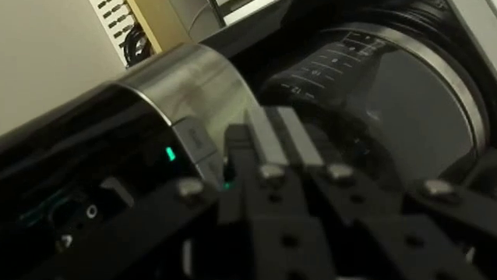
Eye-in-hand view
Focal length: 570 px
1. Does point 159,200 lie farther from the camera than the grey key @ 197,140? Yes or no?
No.
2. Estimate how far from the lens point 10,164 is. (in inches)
7.2
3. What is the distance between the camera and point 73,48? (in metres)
0.612
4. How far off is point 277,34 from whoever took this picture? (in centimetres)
36.5
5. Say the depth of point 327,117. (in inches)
12.3
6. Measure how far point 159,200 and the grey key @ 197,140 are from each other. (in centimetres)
9.8
